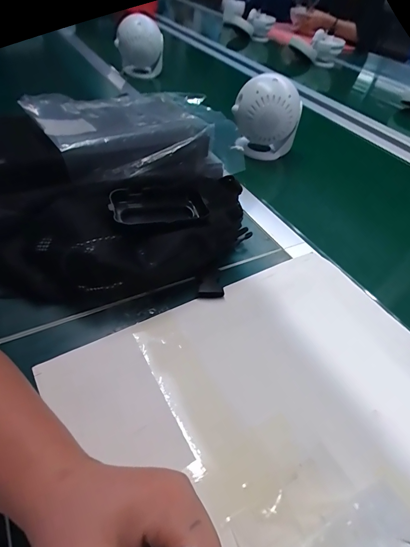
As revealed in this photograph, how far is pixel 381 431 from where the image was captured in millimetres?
282

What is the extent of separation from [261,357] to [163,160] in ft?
0.864

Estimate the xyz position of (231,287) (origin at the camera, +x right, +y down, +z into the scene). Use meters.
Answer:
(0.030, 0.016, 0.378)

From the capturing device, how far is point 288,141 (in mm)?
606

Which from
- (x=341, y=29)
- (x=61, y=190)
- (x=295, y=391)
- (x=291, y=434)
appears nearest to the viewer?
(x=291, y=434)

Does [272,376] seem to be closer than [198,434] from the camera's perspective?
No

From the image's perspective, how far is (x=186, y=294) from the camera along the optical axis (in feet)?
1.190

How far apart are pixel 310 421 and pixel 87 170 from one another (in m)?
0.348

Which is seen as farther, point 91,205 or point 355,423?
point 91,205

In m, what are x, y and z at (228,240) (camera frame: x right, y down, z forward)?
(0.030, -0.041, 0.412)

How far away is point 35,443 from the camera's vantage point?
190 mm

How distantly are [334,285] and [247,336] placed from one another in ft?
0.422

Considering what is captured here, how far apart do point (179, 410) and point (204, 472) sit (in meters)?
0.051

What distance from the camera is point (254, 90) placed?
1.801 ft

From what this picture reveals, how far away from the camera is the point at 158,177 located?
41.0 cm

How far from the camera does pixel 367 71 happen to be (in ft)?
5.122

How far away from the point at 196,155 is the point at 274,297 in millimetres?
221

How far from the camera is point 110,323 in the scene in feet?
1.080

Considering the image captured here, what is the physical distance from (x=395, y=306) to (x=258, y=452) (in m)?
0.737

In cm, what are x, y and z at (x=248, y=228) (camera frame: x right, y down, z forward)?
(5.7, -5.9, 43.5)

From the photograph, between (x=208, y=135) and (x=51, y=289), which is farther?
(x=208, y=135)

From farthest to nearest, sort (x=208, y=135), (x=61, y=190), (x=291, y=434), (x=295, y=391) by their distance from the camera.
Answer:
(x=208, y=135) → (x=61, y=190) → (x=295, y=391) → (x=291, y=434)

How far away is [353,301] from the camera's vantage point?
0.374 metres
